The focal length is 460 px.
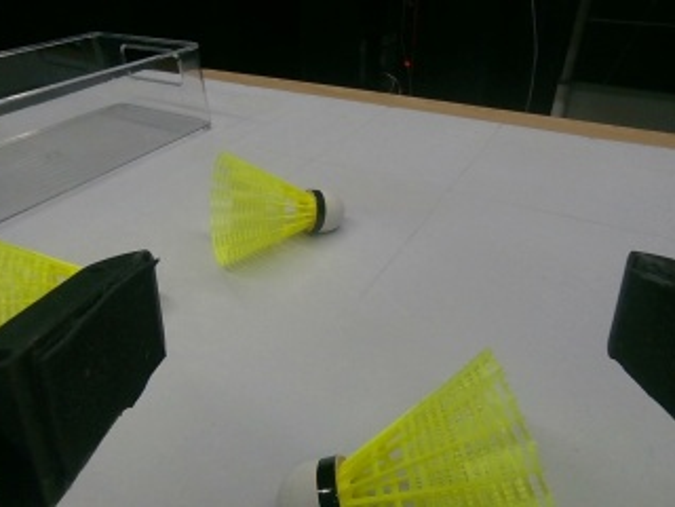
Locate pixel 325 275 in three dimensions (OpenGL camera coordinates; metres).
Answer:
(-0.006, -0.012, -0.258)

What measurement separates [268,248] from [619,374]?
19.3cm

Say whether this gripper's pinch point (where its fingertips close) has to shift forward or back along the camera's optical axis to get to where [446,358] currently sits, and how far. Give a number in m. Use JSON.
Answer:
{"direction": "forward", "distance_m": 0.094}

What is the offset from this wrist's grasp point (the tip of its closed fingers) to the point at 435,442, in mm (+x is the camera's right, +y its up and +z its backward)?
(16, -45, -12)

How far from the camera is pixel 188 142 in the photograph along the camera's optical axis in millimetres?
424

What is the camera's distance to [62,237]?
30.1cm

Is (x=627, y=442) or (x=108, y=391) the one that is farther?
(x=627, y=442)

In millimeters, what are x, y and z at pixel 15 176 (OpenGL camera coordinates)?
(-221, 53, -318)

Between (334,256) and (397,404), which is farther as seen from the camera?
(334,256)

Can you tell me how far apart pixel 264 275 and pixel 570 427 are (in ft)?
0.544

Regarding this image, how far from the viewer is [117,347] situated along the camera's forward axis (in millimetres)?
69

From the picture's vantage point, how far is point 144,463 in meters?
0.171

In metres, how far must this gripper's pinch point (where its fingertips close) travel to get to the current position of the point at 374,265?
0.151

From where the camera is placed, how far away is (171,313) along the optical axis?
0.238 metres

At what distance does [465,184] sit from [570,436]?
0.204 metres

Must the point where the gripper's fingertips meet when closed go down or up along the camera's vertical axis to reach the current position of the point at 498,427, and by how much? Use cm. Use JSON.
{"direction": "down", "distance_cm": 3.8}

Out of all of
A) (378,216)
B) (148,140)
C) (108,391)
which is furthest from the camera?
(148,140)

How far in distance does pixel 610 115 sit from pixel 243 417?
159.6 cm

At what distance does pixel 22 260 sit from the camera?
0.208 metres

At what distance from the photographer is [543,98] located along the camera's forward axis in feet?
4.885

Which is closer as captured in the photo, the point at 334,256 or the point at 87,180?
the point at 334,256

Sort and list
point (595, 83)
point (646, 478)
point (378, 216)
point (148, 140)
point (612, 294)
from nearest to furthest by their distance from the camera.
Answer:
point (646, 478) < point (612, 294) < point (378, 216) < point (148, 140) < point (595, 83)

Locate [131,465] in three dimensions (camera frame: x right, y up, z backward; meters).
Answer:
(-0.076, -0.079, -0.170)

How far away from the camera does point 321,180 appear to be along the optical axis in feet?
1.156

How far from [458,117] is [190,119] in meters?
0.257

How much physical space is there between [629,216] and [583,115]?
4.500ft

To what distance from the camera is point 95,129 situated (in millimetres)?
355
